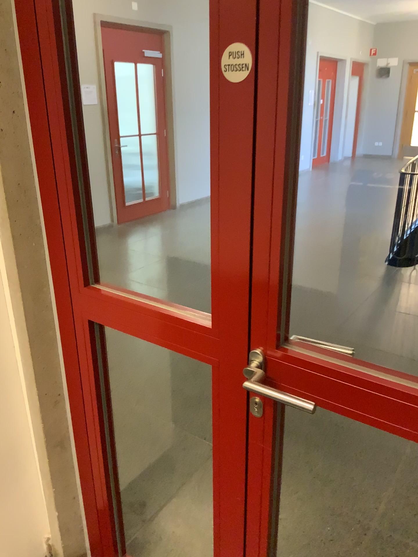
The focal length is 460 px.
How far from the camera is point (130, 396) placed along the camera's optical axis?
6.13 feet

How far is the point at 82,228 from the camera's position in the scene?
1.17 m

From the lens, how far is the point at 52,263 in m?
1.25

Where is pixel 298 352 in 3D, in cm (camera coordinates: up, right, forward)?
(-16, 17, 90)

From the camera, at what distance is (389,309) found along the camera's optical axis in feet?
11.9

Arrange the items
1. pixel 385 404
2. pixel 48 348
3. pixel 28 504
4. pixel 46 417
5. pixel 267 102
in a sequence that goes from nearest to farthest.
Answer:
1. pixel 267 102
2. pixel 385 404
3. pixel 48 348
4. pixel 46 417
5. pixel 28 504

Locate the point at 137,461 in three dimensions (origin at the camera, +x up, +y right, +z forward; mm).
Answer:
(-830, -312, 2037)

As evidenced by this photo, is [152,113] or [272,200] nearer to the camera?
[272,200]

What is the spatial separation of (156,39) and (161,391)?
146 centimetres

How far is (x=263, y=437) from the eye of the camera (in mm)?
975

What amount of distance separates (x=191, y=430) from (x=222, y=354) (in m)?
1.50

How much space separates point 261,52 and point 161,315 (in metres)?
0.60

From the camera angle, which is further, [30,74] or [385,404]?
[30,74]

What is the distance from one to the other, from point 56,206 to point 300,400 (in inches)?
29.7

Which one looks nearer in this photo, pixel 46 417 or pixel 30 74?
pixel 30 74

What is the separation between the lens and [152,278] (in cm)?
187

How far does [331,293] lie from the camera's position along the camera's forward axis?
12.9 ft

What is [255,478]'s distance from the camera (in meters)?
1.03

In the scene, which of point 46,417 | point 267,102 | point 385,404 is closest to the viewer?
point 267,102

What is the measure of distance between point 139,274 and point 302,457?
3.77 feet

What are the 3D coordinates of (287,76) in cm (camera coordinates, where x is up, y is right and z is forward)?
(31, 12, 73)

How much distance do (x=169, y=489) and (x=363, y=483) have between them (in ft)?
2.74

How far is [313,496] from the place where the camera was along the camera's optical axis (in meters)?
1.94
